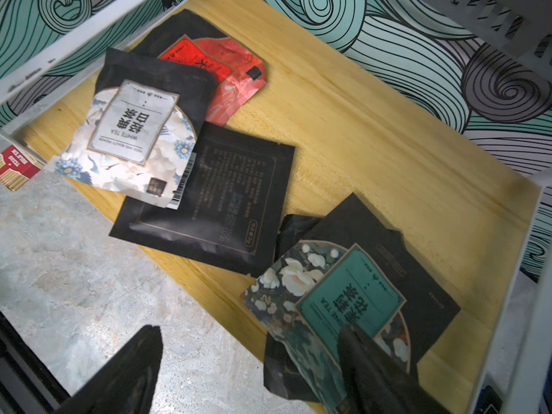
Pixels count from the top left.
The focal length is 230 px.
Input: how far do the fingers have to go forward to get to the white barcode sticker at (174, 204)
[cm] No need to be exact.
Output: 6 centimetres.
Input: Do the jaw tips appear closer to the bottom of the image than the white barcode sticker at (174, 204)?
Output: Yes.
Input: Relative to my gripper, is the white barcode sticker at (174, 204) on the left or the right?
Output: Left.
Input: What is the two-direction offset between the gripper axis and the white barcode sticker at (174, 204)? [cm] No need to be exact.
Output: Left by 4 centimetres and up by 3 centimetres.
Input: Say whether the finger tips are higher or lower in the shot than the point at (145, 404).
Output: Higher.
